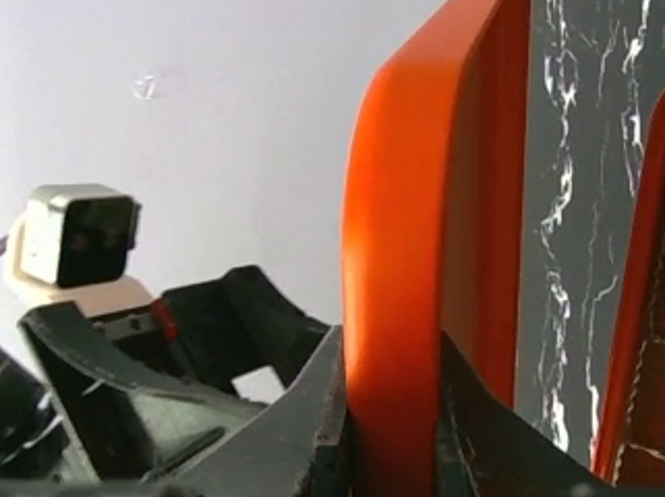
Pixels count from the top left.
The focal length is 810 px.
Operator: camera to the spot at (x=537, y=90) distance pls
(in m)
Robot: It's 0.519 metres away.
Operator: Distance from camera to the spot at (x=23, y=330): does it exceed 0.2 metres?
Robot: Yes.
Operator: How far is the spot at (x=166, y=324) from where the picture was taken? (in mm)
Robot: Maybe 371 millimetres.
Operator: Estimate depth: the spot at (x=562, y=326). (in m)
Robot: Approximately 0.478 metres.
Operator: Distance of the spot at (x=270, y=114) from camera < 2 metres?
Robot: Yes.
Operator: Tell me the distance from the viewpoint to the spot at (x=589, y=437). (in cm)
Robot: 44.0 centimetres, roughly.
